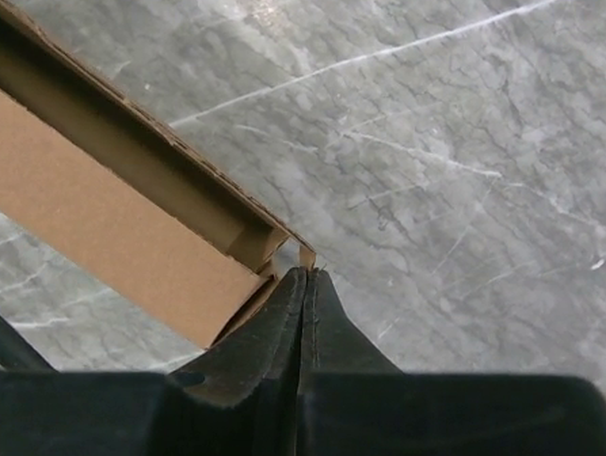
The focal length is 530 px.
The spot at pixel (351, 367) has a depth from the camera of 3.2 in.
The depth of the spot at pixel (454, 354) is 12.4 in.
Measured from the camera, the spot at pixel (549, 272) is 12.2 in away.
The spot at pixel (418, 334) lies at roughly 12.3 in from the camera.
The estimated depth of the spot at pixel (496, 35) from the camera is 11.3 in.
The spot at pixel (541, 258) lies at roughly 12.1 in from the camera.
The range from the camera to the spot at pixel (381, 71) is 11.3 in.
